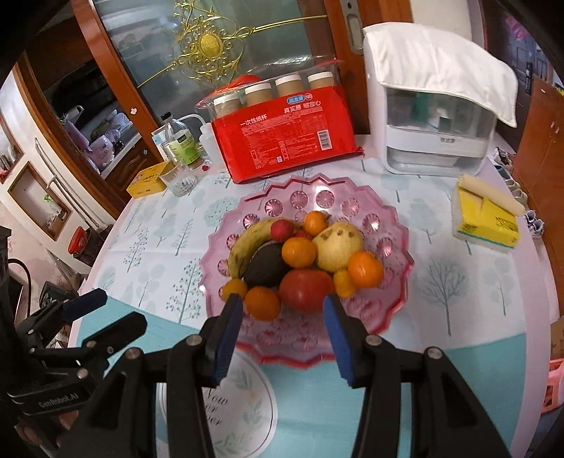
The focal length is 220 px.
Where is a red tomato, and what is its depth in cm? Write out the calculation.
Position in the image: (307, 287)
Edges: (300, 311), (312, 269)
Size in pixels = √((312 − 300)² + (311 − 269)²) = 44 px
Real size ≈ 5.0 cm
Distance from the camera = focal length × real size / size in pixels = 220 × 5.0 / 44 = 25.0 cm
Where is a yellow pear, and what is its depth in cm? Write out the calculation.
Position in the image: (338, 243)
Edges: (316, 262), (358, 230)
Size in pixels = √((358 − 316)² + (262 − 230)²) = 53 px
Real size ≈ 6.6 cm
Distance from the camera = focal length × real size / size in pixels = 220 × 6.6 / 53 = 27.4 cm
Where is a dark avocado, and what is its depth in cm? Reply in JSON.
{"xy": [264, 266], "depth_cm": 27.9}
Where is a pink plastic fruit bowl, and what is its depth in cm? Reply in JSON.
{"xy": [395, 215], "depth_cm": 25.3}
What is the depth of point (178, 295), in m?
0.353
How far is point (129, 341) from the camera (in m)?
0.106
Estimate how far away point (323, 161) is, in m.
0.453
